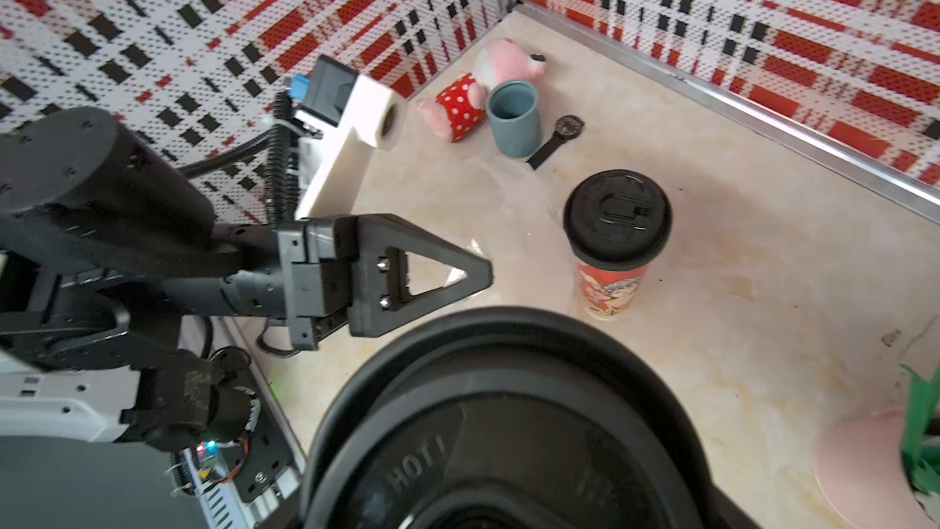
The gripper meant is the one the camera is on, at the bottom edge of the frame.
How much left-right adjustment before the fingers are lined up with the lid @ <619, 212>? 95mm to the right
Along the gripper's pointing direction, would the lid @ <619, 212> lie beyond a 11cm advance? yes
